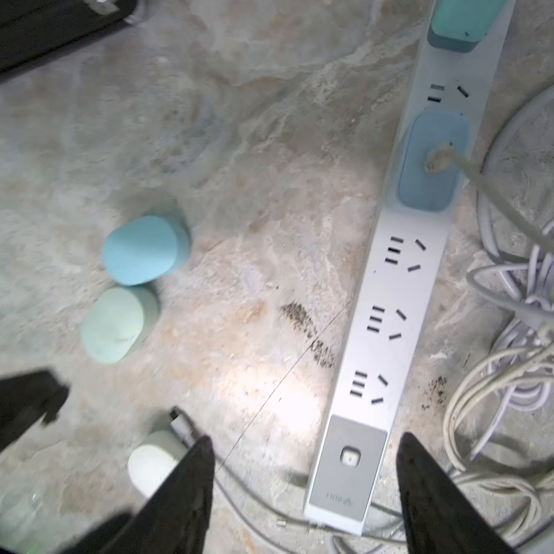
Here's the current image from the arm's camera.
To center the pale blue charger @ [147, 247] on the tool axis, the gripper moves 10.7 cm left and 0.7 cm up.
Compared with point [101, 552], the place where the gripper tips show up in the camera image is higher.
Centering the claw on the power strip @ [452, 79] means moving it 8.5 cm right and 10.1 cm up.
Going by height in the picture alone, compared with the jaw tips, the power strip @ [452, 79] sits higher.
